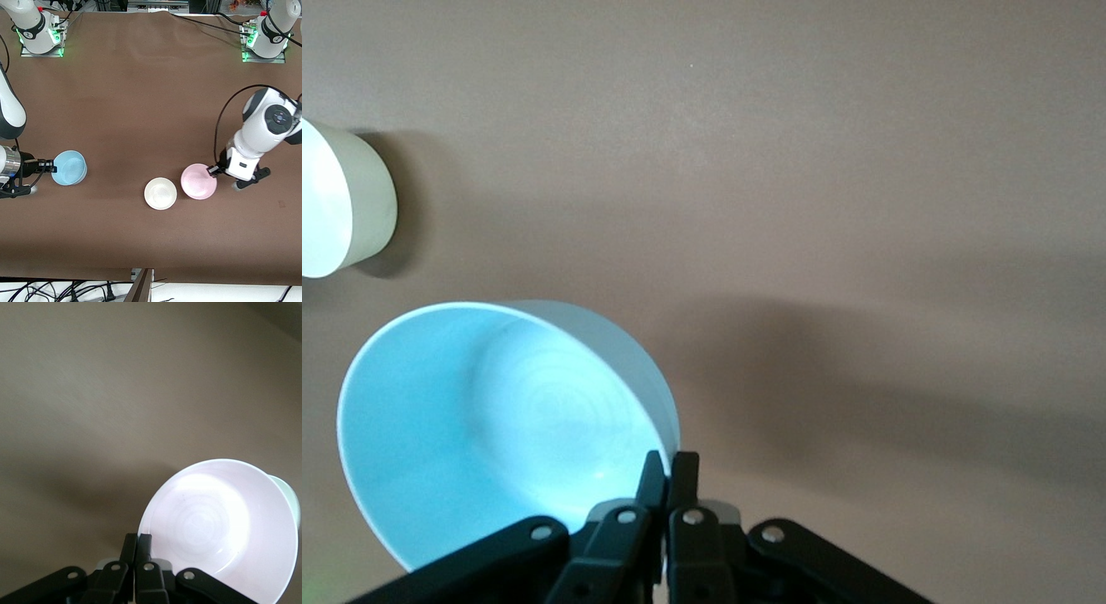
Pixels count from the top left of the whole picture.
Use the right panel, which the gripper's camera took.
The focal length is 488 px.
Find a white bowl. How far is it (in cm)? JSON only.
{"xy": [340, 200], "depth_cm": 35.6}
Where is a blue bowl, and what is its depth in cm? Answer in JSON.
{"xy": [492, 429], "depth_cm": 19.6}
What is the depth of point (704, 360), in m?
0.321
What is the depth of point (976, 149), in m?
0.243
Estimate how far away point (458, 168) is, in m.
0.354
